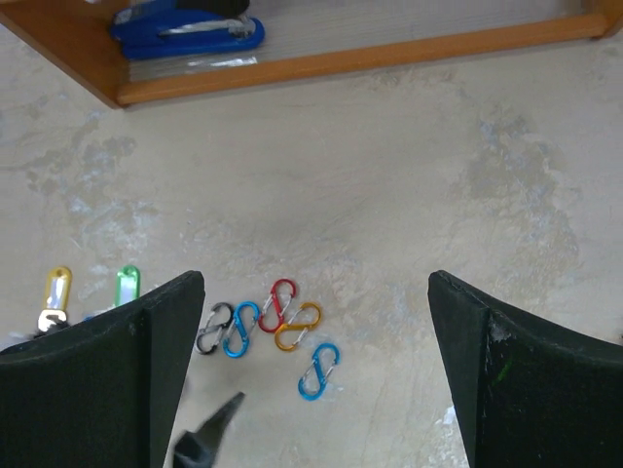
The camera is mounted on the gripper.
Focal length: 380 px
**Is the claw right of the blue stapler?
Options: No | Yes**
Yes

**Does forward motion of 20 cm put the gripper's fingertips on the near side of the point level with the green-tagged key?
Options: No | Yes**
No

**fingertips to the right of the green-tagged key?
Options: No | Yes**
Yes

